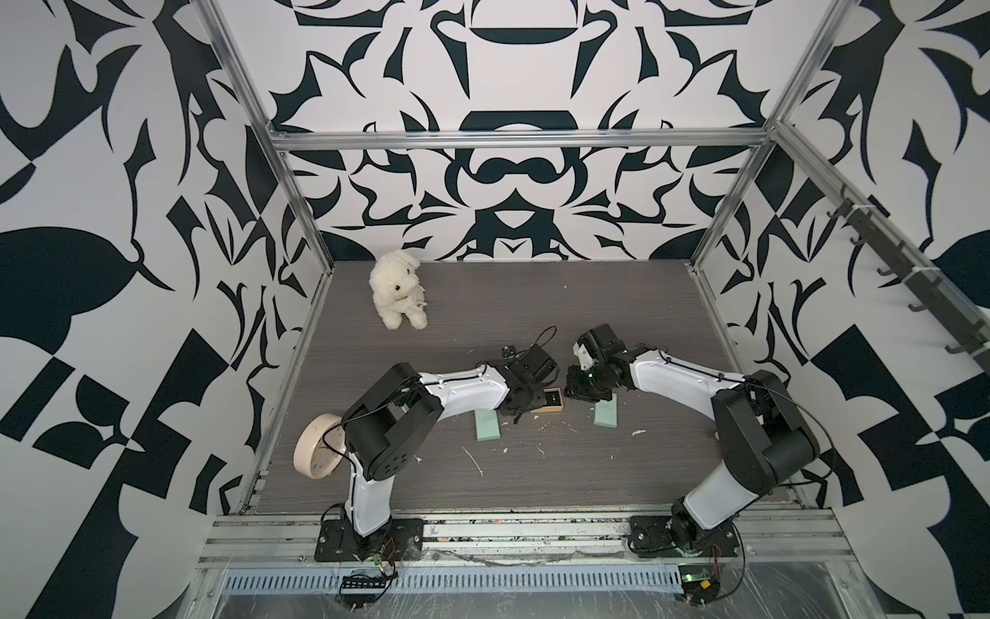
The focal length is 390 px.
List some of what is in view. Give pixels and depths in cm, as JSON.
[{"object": "white plush bunny", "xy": [397, 292], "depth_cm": 94.5}]
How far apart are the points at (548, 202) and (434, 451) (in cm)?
72.0
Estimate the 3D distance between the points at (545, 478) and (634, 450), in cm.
21.8
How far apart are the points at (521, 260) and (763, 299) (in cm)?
66.6
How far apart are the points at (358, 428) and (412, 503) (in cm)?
39.7
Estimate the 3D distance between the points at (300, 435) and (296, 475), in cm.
8.8
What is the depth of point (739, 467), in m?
0.49
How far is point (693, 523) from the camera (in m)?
0.65
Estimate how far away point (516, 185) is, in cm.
107.0
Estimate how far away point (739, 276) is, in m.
1.08
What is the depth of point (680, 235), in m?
1.20
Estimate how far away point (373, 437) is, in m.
0.49
